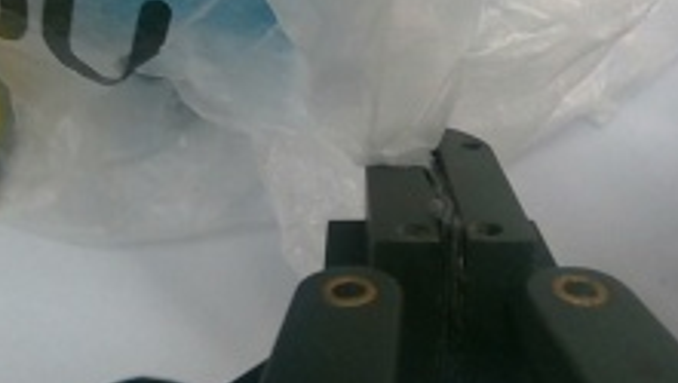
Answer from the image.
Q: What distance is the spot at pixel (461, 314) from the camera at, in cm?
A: Its depth is about 8.0 centimeters.
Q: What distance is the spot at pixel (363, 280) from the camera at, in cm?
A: Its depth is about 7.5 centimeters.
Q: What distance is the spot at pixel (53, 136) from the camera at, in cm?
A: Its depth is about 18.6 centimeters.
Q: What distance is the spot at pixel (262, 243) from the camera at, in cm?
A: Its depth is about 16.6 centimeters.
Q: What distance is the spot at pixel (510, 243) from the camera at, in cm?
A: Its depth is about 7.9 centimeters.
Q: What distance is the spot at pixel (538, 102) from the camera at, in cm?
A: Its depth is about 18.0 centimeters.
